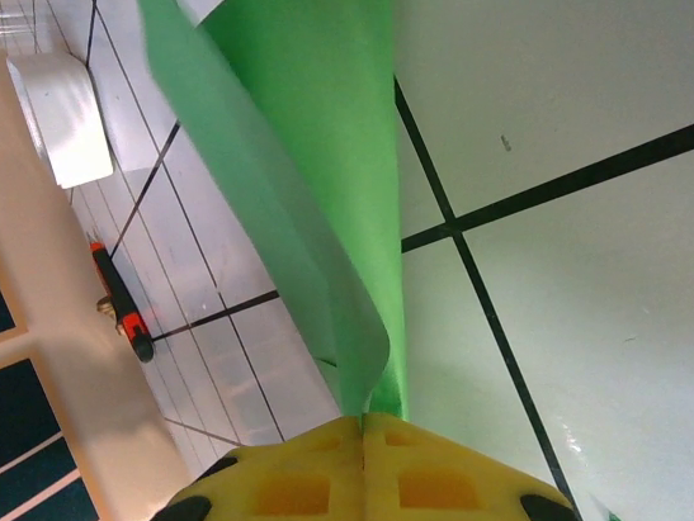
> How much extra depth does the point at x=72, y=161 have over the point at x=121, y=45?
The point at x=72, y=161 sits 8.5 cm further back.
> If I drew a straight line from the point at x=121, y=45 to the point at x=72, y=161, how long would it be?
My estimate is 12.3 cm.
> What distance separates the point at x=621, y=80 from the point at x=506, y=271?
Best guess: 5.0 cm.
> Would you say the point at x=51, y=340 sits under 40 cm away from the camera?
no
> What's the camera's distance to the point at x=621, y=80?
The point at x=621, y=80 sits about 8.8 cm away.
